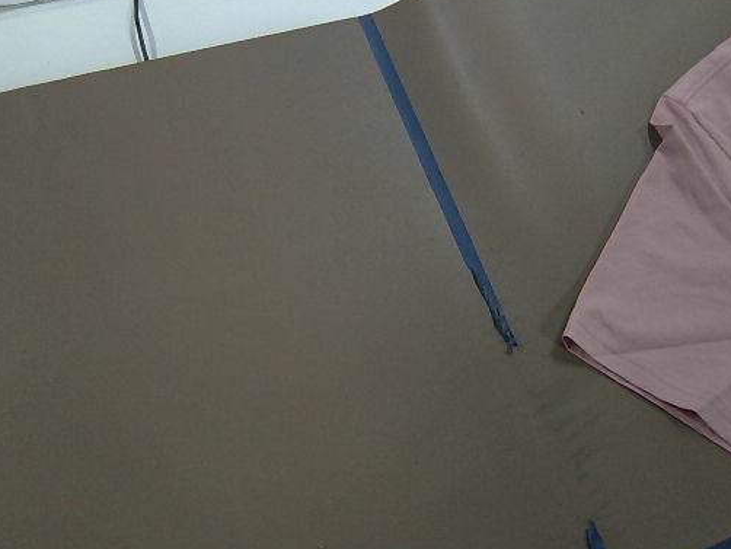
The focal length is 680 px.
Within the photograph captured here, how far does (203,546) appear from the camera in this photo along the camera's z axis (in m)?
0.35

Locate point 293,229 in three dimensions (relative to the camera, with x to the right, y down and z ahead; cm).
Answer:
(-4.5, -2.8, 41.9)

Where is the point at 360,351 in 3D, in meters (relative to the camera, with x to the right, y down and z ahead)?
(-0.003, 0.045, 0.398)

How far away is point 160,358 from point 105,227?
88 millimetres

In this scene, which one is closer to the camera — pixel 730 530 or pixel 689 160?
pixel 730 530

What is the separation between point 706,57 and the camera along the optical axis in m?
0.51

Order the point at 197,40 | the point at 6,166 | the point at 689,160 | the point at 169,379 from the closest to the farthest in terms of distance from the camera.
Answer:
the point at 169,379 → the point at 6,166 → the point at 689,160 → the point at 197,40

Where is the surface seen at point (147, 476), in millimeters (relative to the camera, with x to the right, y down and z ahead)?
(-117, 108, 357)

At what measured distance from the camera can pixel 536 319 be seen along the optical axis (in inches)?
16.59

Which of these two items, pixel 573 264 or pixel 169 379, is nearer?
pixel 169 379

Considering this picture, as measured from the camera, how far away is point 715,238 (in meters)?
0.46

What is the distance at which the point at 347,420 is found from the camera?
383mm

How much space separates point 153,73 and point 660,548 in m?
0.42

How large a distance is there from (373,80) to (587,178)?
15.9 cm

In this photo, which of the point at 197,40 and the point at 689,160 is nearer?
the point at 689,160

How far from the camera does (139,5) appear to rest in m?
0.58

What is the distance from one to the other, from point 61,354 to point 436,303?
0.22 meters

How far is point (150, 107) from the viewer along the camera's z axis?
43.3 cm

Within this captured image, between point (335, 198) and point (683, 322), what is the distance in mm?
234

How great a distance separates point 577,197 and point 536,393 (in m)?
0.14

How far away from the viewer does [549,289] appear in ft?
1.41

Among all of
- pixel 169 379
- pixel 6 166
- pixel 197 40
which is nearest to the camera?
pixel 169 379

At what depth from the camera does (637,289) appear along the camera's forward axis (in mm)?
438
